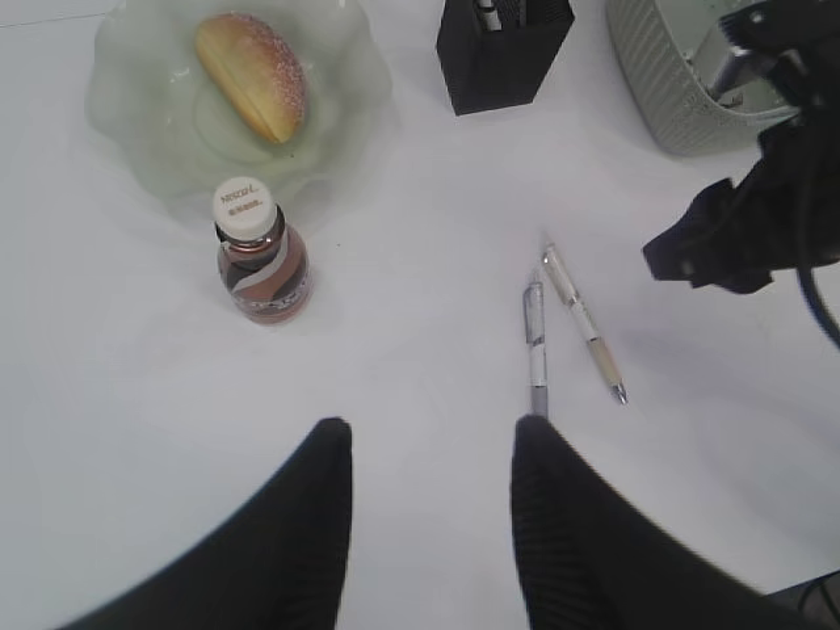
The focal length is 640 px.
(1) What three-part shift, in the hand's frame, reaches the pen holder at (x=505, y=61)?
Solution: 5.9 cm to the right, 6.1 cm up, 42.2 cm forward
